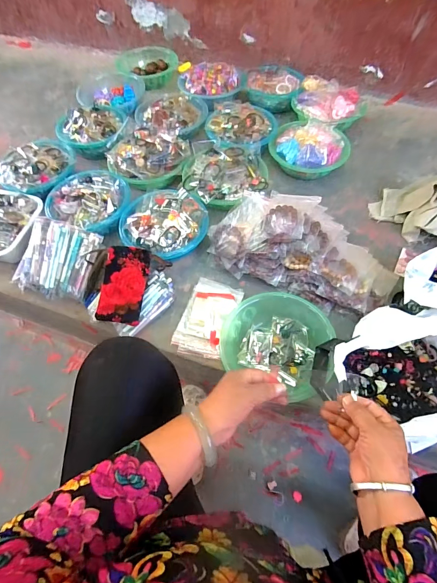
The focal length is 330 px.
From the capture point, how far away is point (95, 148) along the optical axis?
1.087 m

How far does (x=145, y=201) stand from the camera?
89.9 cm

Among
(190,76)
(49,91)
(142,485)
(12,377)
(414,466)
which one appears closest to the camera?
(142,485)

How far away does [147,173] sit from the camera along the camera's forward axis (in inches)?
37.90

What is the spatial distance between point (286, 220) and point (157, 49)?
1.116 meters

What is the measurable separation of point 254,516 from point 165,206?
776mm

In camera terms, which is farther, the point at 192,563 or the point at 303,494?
the point at 303,494

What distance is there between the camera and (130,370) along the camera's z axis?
0.481 metres

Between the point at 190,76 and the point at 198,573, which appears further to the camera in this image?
the point at 190,76

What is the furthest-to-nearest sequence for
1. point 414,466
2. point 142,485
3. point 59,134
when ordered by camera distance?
point 59,134
point 414,466
point 142,485

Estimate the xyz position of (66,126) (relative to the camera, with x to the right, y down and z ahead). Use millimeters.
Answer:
(-483, -524, 1085)

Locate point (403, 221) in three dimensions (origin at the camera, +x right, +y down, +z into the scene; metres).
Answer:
(0.512, -0.193, 0.901)

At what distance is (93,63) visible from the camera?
4.844 feet

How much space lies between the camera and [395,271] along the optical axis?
841 mm

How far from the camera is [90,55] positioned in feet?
5.045

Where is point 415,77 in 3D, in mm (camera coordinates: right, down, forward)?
(712, -772, 1194)

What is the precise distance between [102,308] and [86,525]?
1.554 ft

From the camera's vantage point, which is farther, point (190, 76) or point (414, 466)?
point (190, 76)

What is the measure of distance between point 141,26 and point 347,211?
46.09 inches

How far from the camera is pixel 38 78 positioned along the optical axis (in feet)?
4.738

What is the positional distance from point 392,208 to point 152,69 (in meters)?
1.090

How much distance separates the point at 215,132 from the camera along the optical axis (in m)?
1.055

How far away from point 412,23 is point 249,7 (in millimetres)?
557
